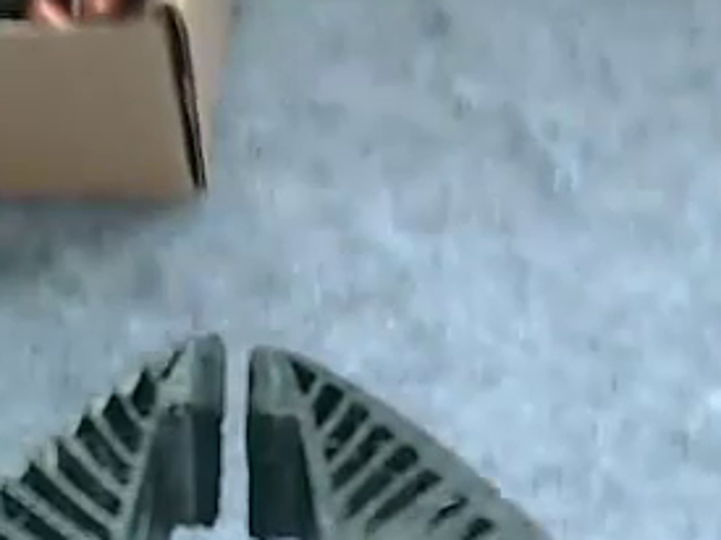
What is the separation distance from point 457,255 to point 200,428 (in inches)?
4.86

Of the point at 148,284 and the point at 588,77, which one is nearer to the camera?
the point at 148,284

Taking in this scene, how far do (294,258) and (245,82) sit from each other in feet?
0.160

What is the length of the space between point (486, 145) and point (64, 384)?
3.81 inches

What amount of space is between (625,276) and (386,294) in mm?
45

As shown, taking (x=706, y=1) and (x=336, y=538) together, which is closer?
(x=336, y=538)

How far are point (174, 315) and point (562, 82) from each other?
9.9 centimetres

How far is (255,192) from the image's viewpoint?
237mm

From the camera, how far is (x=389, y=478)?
10.6cm

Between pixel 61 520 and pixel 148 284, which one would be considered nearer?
pixel 61 520

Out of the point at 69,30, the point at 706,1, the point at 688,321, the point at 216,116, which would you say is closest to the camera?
the point at 69,30

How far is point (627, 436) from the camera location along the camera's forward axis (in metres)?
0.208

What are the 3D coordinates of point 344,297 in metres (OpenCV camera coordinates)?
(-0.003, 0.005, 0.223)

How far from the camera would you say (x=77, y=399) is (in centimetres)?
21.1

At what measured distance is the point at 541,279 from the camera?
225 mm

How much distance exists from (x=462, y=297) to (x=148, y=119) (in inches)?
2.65

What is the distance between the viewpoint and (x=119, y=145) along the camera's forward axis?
0.223 m

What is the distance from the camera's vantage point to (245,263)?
0.746ft

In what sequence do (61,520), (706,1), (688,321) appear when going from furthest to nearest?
1. (706,1)
2. (688,321)
3. (61,520)

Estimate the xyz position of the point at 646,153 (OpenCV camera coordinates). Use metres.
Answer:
(0.059, -0.024, 0.244)

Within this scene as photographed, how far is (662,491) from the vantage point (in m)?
0.202

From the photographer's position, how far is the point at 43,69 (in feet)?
0.676

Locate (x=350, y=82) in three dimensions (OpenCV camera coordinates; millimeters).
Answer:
(-2, -41, 255)
